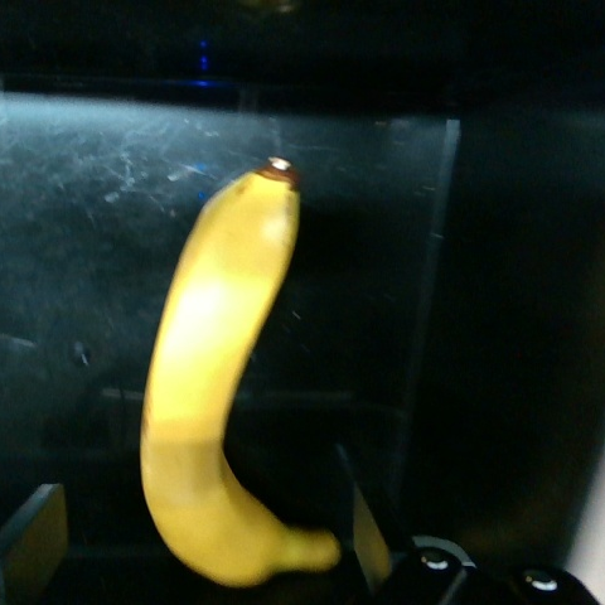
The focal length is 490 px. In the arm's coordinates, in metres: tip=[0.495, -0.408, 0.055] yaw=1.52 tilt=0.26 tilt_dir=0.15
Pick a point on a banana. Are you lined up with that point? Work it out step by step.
Banana: at (212, 523)
Where the gripper would land: (212, 446)
Gap right in the picture ~ -0.002 m
Gap up in the picture ~ -0.038 m
Picture right, in the arm's axes = (cos(yaw), sin(yaw)) = (cos(1.52), sin(1.52)) = (0.051, 0.999)
Picture up, in the arm's axes = (-sin(yaw), cos(yaw)) = (-0.999, 0.051)
Move = gap right * picture right + gap up * picture up = -0.002 * (0.051, 0.999) + (-0.038) * (-0.999, 0.051) = (0.038, -0.004) m
Target = tip + move = (0.495, -0.408) + (0.038, -0.004) = (0.533, -0.412) m
Distance to move = sqrt(0.038**2 + (-0.004)**2) = 0.038 m
Lined up (within 0.02 m)? 0.038 >= 0.02, so no
